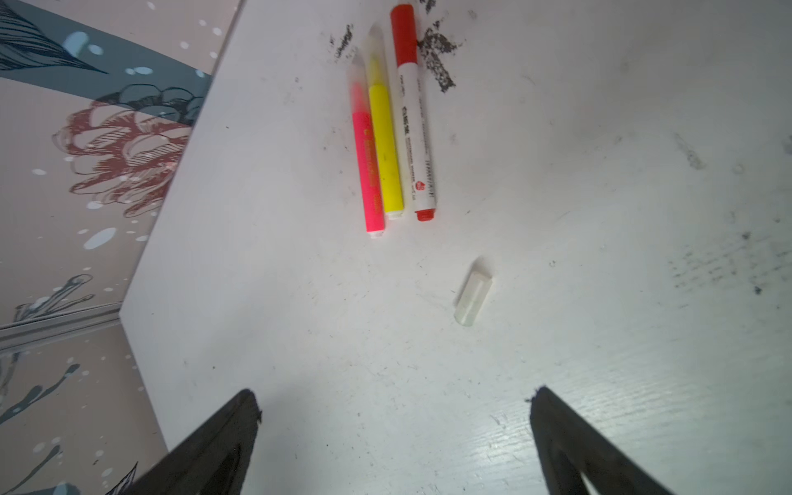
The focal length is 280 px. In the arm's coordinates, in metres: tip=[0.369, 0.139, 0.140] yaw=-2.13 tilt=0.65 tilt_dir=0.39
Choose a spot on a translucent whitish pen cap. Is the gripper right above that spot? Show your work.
Translucent whitish pen cap: pixel (356, 73)
Going straight down, the gripper lands at: (487, 301)
Offset right in the image ~ -0.115 m
Offset up in the image ~ 0.172 m
Image right, in the arm's axes = (cos(yaw), sin(yaw)) = (cos(-2.13), sin(-2.13)) = (-0.531, -0.848)
Image up, in the arm's axes = (-sin(yaw), cos(yaw)) = (0.848, -0.531)
Move = offset right * image right + offset up * image up = -0.115 * (-0.531, -0.848) + 0.172 * (0.848, -0.531) = (0.207, 0.006) m
Target = tip + move = (0.369, 0.139) + (0.207, 0.006) = (0.576, 0.145) m
Length of the move = sqrt(0.207**2 + 0.006**2) = 0.207 m
Lined up (within 0.02 m)? 0.207 >= 0.02, so no
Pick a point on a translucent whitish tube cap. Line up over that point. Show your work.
Translucent whitish tube cap: pixel (479, 282)
Going straight down, the gripper lands at: (487, 301)
Offset right in the image ~ -0.004 m
Offset up in the image ~ 0.015 m
Image right, in the arm's axes = (cos(yaw), sin(yaw)) = (cos(-2.13), sin(-2.13)) = (-0.531, -0.848)
Image up, in the arm's axes = (-sin(yaw), cos(yaw)) = (0.848, -0.531)
Move = offset right * image right + offset up * image up = -0.004 * (-0.531, -0.848) + 0.015 * (0.848, -0.531) = (0.015, -0.005) m
Target = tip + move = (0.369, 0.139) + (0.015, -0.005) = (0.384, 0.134) m
Length of the move = sqrt(0.015**2 + (-0.005)**2) = 0.016 m
Lined up already (within 0.02 m)? 0.016 < 0.02, so yes
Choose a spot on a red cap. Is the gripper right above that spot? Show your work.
Red cap: pixel (402, 16)
Going straight down, the gripper lands at: (487, 301)
Offset right in the image ~ -0.062 m
Offset up in the image ~ 0.193 m
Image right, in the arm's axes = (cos(yaw), sin(yaw)) = (cos(-2.13), sin(-2.13)) = (-0.531, -0.848)
Image up, in the arm's axes = (-sin(yaw), cos(yaw)) = (0.848, -0.531)
Move = offset right * image right + offset up * image up = -0.062 * (-0.531, -0.848) + 0.193 * (0.848, -0.531) = (0.197, -0.050) m
Target = tip + move = (0.369, 0.139) + (0.197, -0.050) = (0.566, 0.089) m
Length of the move = sqrt(0.197**2 + (-0.050)**2) = 0.203 m
Lined up (within 0.02 m)? 0.203 >= 0.02, so no
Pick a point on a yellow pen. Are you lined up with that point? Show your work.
Yellow pen: pixel (375, 45)
Going straight down, the gripper lands at: (487, 301)
Offset right in the image ~ -0.094 m
Offset up in the image ~ 0.188 m
Image right, in the arm's axes = (cos(yaw), sin(yaw)) = (cos(-2.13), sin(-2.13)) = (-0.531, -0.848)
Image up, in the arm's axes = (-sin(yaw), cos(yaw)) = (0.848, -0.531)
Move = offset right * image right + offset up * image up = -0.094 * (-0.531, -0.848) + 0.188 * (0.848, -0.531) = (0.209, -0.020) m
Target = tip + move = (0.369, 0.139) + (0.209, -0.020) = (0.578, 0.119) m
Length of the move = sqrt(0.209**2 + (-0.020)**2) = 0.210 m
Lined up (within 0.02 m)? 0.210 >= 0.02, so no
